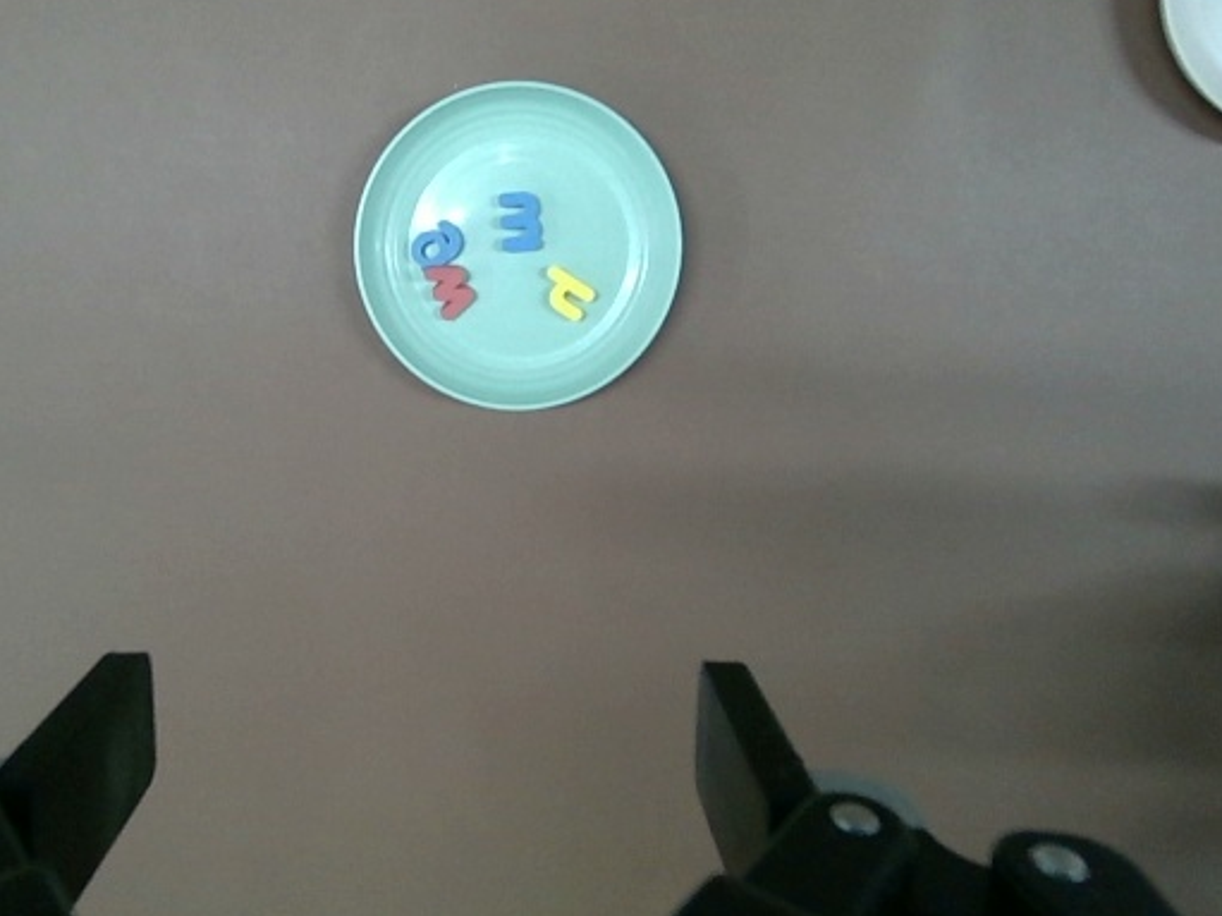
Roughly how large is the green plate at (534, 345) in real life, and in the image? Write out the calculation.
Actual size ~ 20.0 cm
Edges: (517, 82), (517, 410)
Size in the image = 410 - 82 = 328 px
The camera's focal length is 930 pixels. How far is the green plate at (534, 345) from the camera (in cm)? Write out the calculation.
Distance from the camera = focal length * actual size / size in the image = 930 * 20.0 / 328 = 56.7 cm
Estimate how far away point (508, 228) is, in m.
0.583
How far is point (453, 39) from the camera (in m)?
0.580
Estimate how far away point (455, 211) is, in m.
0.586
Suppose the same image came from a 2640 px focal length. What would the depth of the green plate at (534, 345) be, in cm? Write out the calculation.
Distance from the camera = focal length * actual size / size in the image = 2640 * 20.0 / 328 = 161.0 cm
